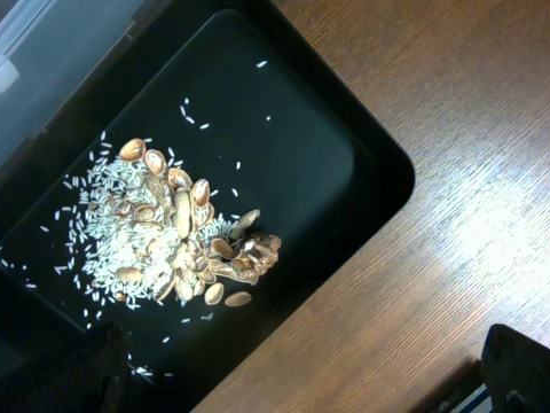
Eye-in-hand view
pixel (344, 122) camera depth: 267 mm
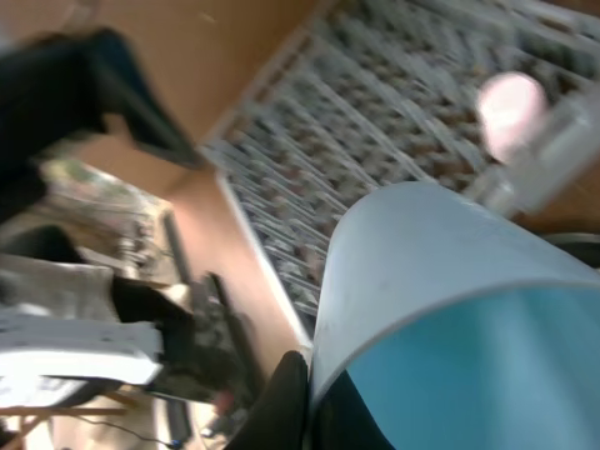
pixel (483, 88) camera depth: 535 mm
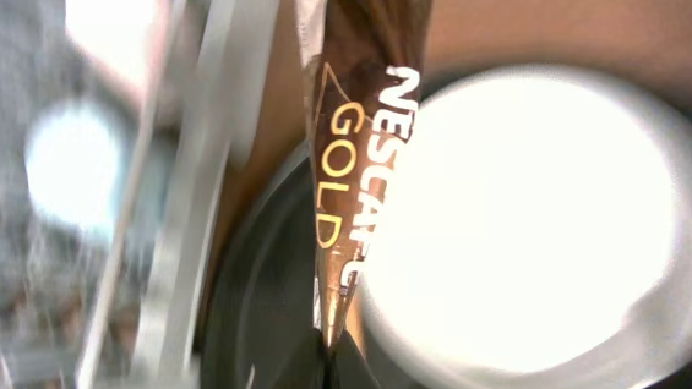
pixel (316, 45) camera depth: 84 mm
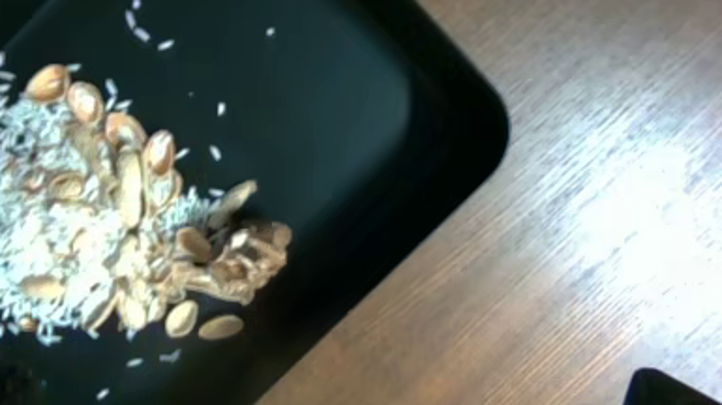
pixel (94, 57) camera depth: 252 mm
